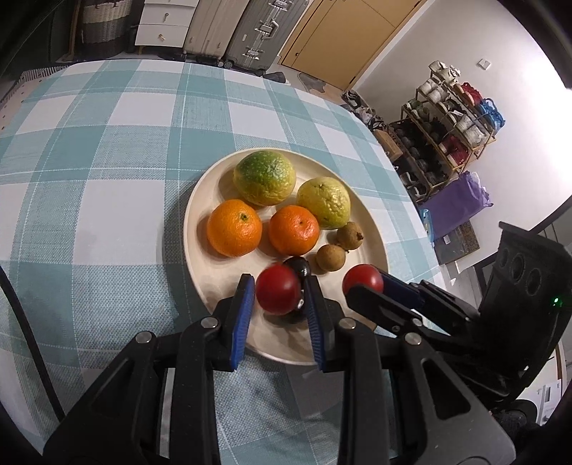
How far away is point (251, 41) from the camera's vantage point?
1118 millimetres

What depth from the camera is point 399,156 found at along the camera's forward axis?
156.0cm

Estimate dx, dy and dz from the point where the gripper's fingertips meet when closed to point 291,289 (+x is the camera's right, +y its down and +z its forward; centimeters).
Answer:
(0.7, 0.8, 1.0)

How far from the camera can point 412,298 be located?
5.08 inches

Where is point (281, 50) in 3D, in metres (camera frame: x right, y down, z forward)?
(0.014, -1.781, 1.739)

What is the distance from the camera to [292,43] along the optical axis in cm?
168.1

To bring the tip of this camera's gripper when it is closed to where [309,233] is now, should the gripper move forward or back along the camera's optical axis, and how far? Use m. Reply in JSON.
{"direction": "forward", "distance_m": 0.058}

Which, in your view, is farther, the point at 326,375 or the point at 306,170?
the point at 306,170

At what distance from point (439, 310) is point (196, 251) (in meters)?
0.188

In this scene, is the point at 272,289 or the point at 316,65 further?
the point at 316,65

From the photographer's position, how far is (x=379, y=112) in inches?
84.13

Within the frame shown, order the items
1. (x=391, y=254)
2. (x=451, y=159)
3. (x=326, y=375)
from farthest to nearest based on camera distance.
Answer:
(x=451, y=159), (x=391, y=254), (x=326, y=375)

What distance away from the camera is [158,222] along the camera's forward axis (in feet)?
0.560

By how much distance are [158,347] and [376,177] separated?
0.433 m

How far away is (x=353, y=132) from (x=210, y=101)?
1.076 ft

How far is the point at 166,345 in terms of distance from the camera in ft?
0.211

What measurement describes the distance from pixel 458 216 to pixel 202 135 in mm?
1736

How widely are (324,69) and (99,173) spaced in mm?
2686

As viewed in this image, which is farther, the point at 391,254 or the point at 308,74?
the point at 308,74

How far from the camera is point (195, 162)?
0.219 metres

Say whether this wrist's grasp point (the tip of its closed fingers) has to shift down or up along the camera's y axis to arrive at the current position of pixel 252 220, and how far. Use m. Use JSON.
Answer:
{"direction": "up", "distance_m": 0.038}

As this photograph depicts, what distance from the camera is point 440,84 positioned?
1.170 m

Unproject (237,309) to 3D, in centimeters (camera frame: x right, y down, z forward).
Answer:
(-1.8, 3.5, 8.6)

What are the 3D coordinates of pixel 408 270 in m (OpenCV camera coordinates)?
(0.208, 0.075, 0.309)

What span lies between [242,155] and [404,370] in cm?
21.8

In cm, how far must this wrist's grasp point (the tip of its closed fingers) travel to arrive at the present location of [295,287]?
1.8

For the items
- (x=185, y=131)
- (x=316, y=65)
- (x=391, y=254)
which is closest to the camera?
(x=185, y=131)
